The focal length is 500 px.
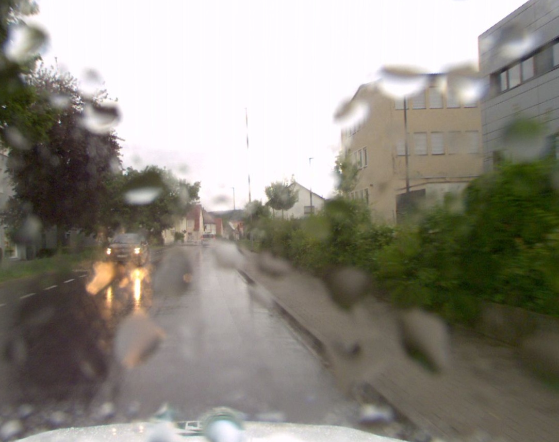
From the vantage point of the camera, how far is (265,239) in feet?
91.6

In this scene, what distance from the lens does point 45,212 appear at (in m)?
22.6

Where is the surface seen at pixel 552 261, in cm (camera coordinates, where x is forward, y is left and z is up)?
(585, -278, -43)

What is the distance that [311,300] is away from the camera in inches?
407

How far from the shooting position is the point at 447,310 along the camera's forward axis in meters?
7.00

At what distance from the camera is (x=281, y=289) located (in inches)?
476

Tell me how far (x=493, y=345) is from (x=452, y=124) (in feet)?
114

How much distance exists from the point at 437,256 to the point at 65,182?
65.5ft

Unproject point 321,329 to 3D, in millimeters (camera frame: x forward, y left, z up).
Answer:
(7369, -545, -1542)

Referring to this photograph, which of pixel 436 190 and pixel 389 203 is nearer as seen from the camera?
pixel 436 190

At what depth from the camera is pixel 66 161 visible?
23.2 m

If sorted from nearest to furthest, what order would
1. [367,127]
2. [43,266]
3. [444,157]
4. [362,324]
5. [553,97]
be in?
1. [362,324]
2. [43,266]
3. [553,97]
4. [444,157]
5. [367,127]

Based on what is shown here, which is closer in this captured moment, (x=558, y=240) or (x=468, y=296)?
(x=558, y=240)

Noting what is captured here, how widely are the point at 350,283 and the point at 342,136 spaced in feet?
127

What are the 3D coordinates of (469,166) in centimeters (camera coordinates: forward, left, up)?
(3872, -1305, 377)

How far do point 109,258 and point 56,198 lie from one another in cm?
718

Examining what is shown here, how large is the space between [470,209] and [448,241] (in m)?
0.49

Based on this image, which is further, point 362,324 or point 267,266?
point 267,266

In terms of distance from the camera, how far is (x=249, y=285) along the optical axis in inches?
566

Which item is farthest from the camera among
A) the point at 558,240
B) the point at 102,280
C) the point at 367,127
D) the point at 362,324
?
the point at 367,127

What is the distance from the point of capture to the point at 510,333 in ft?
20.9

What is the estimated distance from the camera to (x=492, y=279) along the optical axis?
6618mm

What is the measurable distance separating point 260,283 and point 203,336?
683 centimetres
